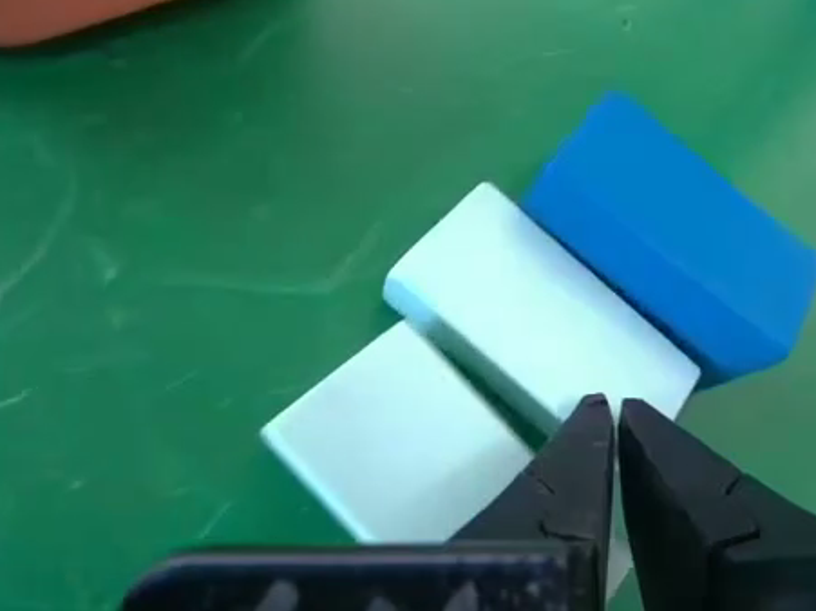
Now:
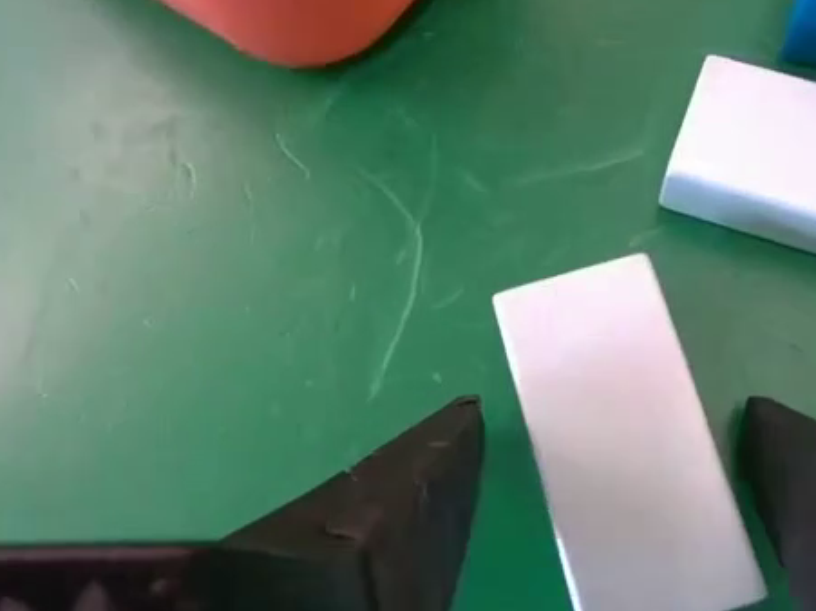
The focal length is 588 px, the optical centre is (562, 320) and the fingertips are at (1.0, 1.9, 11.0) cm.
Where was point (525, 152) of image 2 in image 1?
[189, 247]
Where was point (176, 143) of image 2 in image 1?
out of view
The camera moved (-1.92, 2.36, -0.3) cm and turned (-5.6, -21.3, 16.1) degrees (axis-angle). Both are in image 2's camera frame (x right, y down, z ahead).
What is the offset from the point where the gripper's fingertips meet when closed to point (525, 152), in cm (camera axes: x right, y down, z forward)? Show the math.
In image 1: (189, 247)
Lens distortion: small
Corrected for the turn = (189, 247) rotated by (5.6, 21.3, -16.1) degrees = (431, 267)
Shift in y = 267 − 152 = 115 px
Pixels from centre = 267 − 320 = -53 px
Depth = (focal length × move down − pixels from centre × move ahead) ÷ shift = (588 × 2.36 − (-53) × (-0.3)) ÷ 115 = (1387.68 − 15.9) ÷ 115 = 1371.78 ÷ 115 = 11.9 cm
Right of the camera = (x − centre x) × depth ÷ focal length = (525 − 562) × 11.9 ÷ 588 = -0.7 cm
Down from the camera = (y − centre y) × depth ÷ focal length = (152 − 320) × 11.9 ÷ 588 = -3.4 cm
Offset = (right, down, depth) − fingertips = (-0.7, -3.4, 11.9) − (1.0, 1.9, 11.0) = (-1.7, -5.3, 0.9) cm
Is that point where the fingertips would close? no
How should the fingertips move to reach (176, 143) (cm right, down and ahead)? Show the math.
In image 1: out of view, so can't triangulate
Depth ≈ 12.5 cm
Right of the camera = (x − centre x) × depth ÷ focal length = (176 − 562) × 12.5 ÷ 588 = -8.2 cm
Down from the camera = (y − centre y) × depth ÷ focal length = (143 − 320) × 12.5 ÷ 588 = -3.8 cm
Offset = (right, down, depth) − fingertips = (-8.2, -3.8, 12.5) − (1.0, 1.9, 11.0) = (-9.2, -5.7, 1.5) cm
Is that point where the fingertips would close? no
